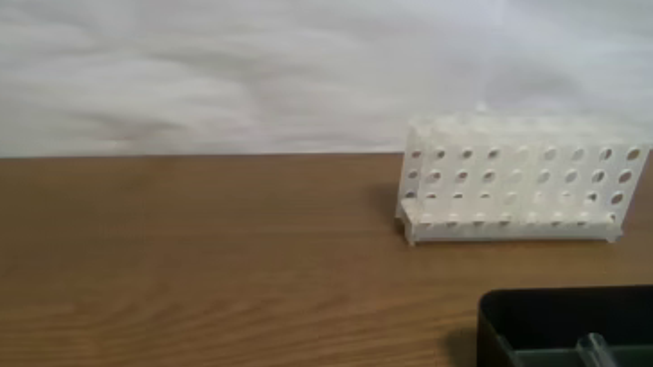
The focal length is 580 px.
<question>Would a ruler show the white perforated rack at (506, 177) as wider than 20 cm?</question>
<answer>No</answer>
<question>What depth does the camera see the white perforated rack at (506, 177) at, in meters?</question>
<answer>The white perforated rack at (506, 177) sits about 0.457 m away.</answer>
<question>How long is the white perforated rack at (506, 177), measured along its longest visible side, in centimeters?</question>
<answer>Estimated 18.8 cm.</answer>
